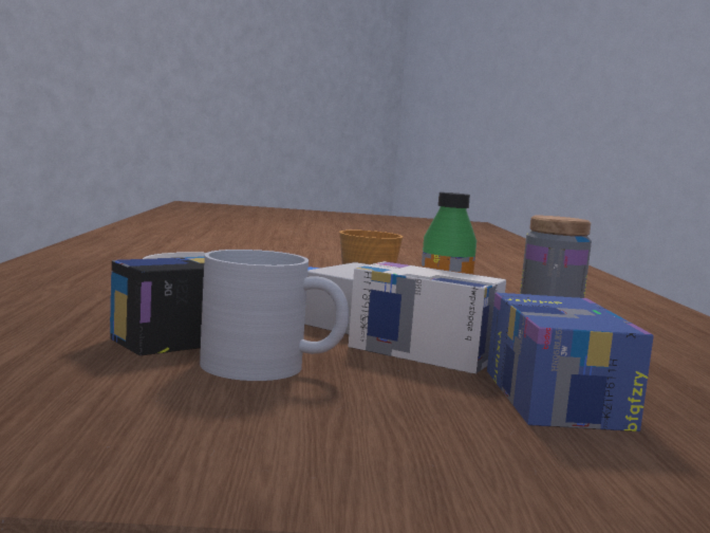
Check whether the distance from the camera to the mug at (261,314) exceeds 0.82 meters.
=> nope
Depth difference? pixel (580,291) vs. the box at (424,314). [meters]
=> The range offset of pixel (580,291) beyond the box at (424,314) is 0.107 meters.
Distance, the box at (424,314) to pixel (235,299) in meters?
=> The straight-line distance between the box at (424,314) and pixel (235,299) is 0.175 meters.
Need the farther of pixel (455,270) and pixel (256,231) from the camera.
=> Depth comparison of pixel (455,270) and pixel (256,231): the farther is pixel (256,231).
